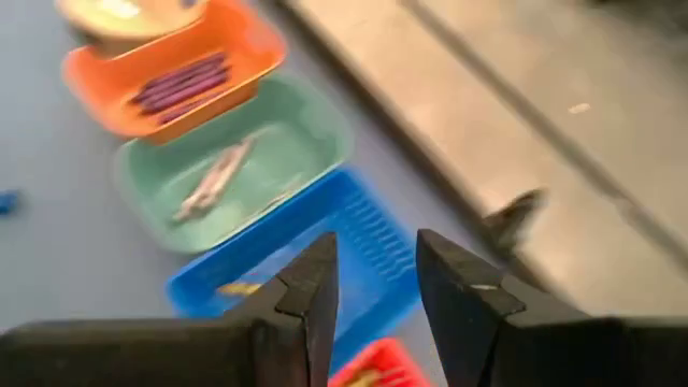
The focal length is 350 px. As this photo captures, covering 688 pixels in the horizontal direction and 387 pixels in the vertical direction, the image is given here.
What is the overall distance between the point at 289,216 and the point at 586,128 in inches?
66.56

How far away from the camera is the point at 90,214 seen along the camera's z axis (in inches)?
10.96

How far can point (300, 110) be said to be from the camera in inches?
12.30

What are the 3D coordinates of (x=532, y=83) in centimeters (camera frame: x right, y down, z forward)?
(86.2, -49.0, 157.4)

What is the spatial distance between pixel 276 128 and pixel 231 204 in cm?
8.8

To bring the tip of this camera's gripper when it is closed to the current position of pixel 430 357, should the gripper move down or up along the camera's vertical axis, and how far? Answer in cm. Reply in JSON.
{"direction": "down", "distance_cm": 11.4}

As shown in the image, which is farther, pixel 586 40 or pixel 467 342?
pixel 586 40

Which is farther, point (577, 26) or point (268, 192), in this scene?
point (577, 26)

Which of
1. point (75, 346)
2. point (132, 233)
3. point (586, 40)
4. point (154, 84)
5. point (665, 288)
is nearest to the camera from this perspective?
point (75, 346)

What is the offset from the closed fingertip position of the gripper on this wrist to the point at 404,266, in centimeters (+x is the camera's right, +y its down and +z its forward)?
(3.8, 3.9, 16.0)

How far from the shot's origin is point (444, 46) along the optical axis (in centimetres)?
157.2

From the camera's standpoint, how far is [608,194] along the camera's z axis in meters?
1.379

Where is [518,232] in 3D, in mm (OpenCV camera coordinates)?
(156, 36, 309)

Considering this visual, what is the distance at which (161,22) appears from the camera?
0.333 m

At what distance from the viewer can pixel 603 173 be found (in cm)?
141.7

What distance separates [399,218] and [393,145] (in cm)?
8.0

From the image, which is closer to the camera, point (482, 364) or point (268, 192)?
point (482, 364)

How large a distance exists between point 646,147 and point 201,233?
192.7 centimetres

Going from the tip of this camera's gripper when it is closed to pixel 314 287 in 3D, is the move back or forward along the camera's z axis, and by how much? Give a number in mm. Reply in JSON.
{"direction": "back", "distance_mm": 38}

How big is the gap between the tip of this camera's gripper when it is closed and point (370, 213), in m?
0.166

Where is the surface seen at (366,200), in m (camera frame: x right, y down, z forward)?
(0.018, 0.007, 0.272)

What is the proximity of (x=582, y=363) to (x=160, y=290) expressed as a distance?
284mm

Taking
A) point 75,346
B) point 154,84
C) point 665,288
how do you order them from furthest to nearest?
1. point 665,288
2. point 154,84
3. point 75,346

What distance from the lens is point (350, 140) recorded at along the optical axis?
356 mm

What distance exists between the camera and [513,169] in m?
1.338

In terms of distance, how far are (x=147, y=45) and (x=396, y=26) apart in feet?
4.828

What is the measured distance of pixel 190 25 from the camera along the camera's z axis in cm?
33.5
